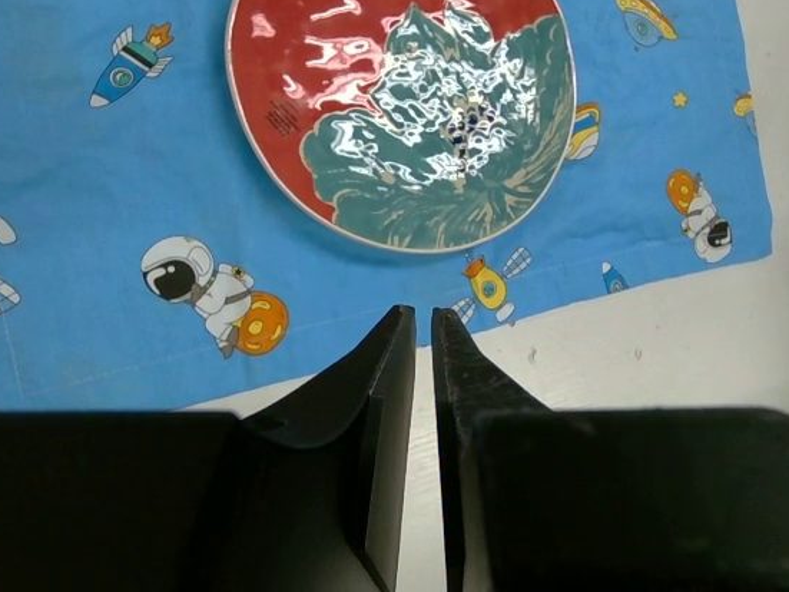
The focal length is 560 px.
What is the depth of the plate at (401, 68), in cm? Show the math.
Physical span ≈ 21.4 cm
Edge pixels: (229, 78), (573, 78)
Span in the image = 573 - 229 = 344 px
Depth = focal length * physical span / span in the image = 560 * 21.4 / 344 = 34.8 cm
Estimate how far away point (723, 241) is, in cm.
44.3
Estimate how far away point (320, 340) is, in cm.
33.1
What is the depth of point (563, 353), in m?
0.392
